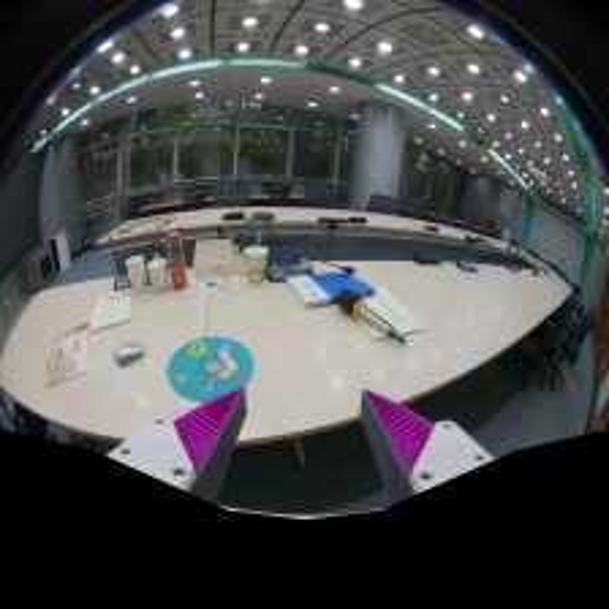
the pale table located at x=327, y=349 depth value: 634 mm.
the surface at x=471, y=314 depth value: 880 mm.
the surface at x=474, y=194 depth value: 7091 mm.
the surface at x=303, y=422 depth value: 432 mm.
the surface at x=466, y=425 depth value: 1137 mm.
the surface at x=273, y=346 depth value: 626 mm.
